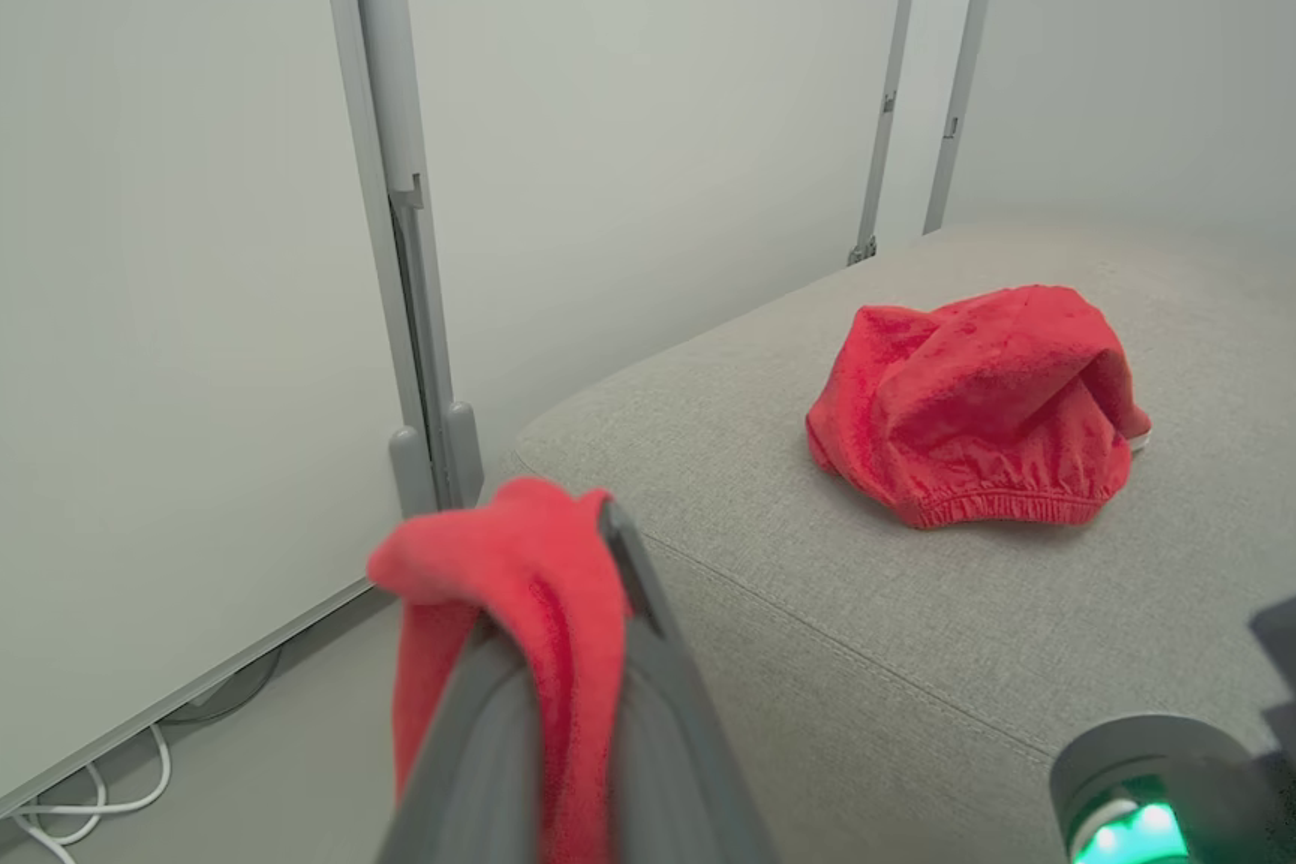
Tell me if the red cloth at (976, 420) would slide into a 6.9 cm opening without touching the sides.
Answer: no
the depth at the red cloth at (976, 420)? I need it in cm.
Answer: 41.6 cm
